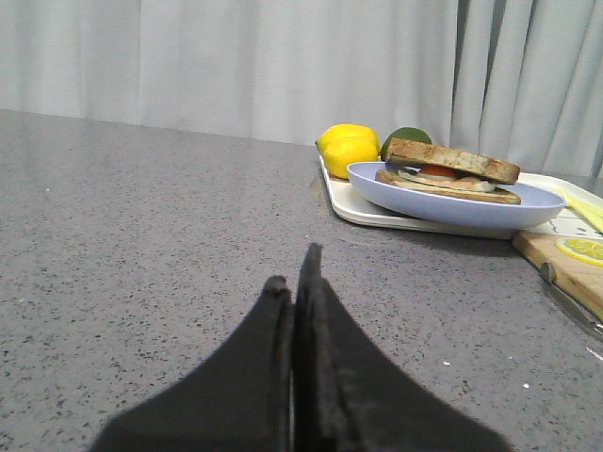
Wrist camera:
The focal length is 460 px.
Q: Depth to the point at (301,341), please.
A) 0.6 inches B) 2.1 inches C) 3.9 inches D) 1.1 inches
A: C) 3.9 inches
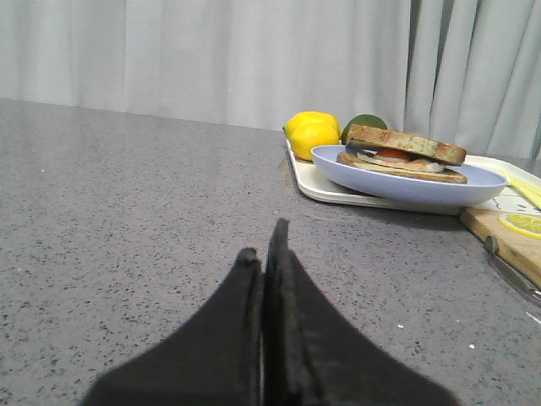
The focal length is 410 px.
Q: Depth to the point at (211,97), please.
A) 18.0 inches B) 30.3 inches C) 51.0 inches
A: B) 30.3 inches
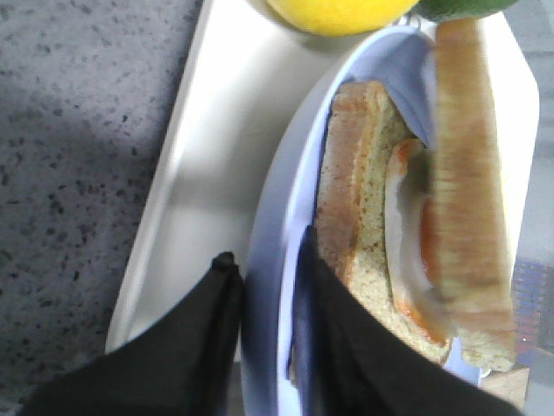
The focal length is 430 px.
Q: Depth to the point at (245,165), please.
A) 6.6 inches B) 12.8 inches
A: A) 6.6 inches
